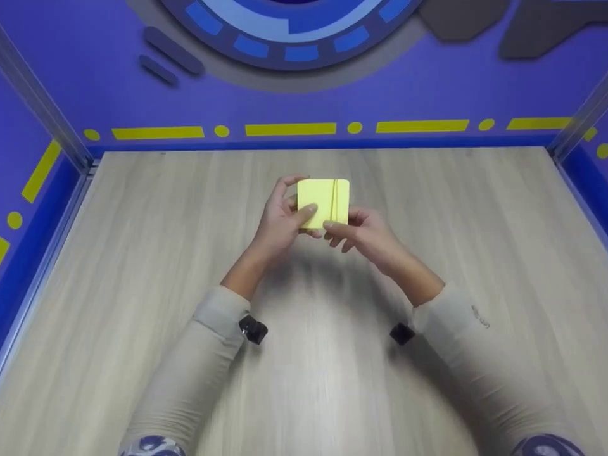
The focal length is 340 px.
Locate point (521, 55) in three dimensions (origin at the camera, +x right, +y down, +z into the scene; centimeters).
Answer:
(42.7, -34.0, 66.8)

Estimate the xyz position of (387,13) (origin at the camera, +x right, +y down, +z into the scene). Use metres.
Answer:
(0.150, -0.387, 0.601)

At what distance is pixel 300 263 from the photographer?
664 mm

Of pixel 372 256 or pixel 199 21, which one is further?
pixel 199 21

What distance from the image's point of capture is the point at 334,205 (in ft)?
1.79

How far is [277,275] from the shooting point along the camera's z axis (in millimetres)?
647

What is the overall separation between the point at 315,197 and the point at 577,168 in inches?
28.13

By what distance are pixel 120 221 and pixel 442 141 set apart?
78.1 centimetres

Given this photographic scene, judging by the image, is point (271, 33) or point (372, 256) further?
point (271, 33)

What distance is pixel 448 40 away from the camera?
640 mm

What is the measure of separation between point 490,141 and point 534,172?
12.4 cm

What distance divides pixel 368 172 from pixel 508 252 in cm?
33.3

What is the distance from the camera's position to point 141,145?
0.82 metres

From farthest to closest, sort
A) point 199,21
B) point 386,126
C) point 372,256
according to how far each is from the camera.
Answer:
point 386,126, point 199,21, point 372,256

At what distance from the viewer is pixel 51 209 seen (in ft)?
2.46

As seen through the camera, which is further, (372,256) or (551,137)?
(551,137)

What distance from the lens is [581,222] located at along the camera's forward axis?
2.365 feet

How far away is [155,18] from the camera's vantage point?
0.59 m

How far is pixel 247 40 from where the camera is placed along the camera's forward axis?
0.63m

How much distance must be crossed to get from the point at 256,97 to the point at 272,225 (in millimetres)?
371

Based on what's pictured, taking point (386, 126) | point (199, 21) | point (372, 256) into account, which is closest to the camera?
point (372, 256)

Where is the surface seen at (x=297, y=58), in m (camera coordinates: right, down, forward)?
(-0.014, -0.337, 0.661)

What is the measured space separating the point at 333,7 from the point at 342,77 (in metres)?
0.14
